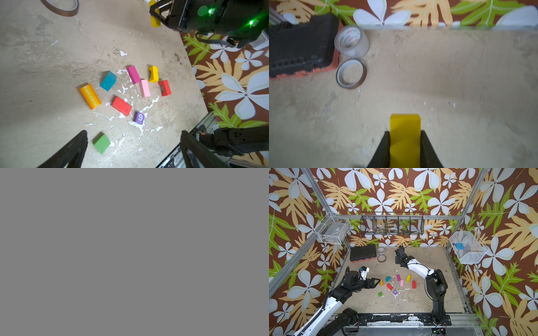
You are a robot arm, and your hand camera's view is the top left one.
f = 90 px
1. How far is the purple cube at pixel (x=138, y=118) from the end of the gripper fingers (mm)?
roughly 214 mm
2. Q: lateral offset of the orange brick at pixel (x=90, y=96) from the end effector's fingertips. Use mm.
left: 107 mm
3. The red brick at pixel (x=121, y=105), left of the hand or right of it?
left
4. Find the offset of the green block at pixel (x=101, y=143) from the fingertip point, expressed in the gripper frame. Use mm.
left: 76 mm, down: 135 mm, forward: 81 mm
5. i need the depth for the red brick at pixel (x=121, y=105)
Use mm.
roughly 277 mm
6. Say the depth of the orange brick at pixel (x=90, y=96). Use mm.
roughly 238 mm
